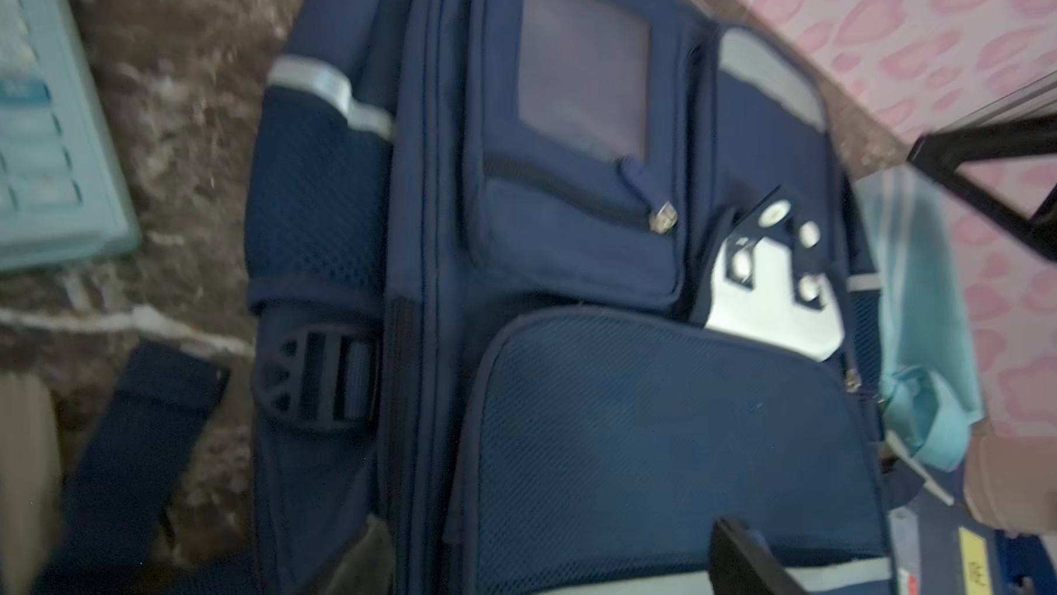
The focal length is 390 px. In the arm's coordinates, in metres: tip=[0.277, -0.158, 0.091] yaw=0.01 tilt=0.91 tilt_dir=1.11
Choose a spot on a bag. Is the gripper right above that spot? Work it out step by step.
Bag: at (606, 393)
Spot straight below the gripper: (480, 521)
Offset right in the picture ≈ 0.044 m
Offset up in the picture ≈ 0.041 m
Picture right, in the arm's axes = (cos(yaw), sin(yaw)) = (cos(0.01), sin(0.01)) = (1.000, 0.010)
Picture up, in the arm's axes = (-sin(yaw), cos(yaw)) = (-0.010, 1.000)
Move = offset right × picture right + offset up × picture up = 0.044 × (1.000, 0.010) + 0.041 × (-0.010, 1.000) = (0.044, 0.041) m
New position = tip + move = (0.277, -0.158) + (0.044, 0.041) = (0.321, -0.117) m
Distance to move = √(0.044² + 0.041²) = 0.060 m
Lined up (within 0.02 m)? 0.060 ≥ 0.02, so no
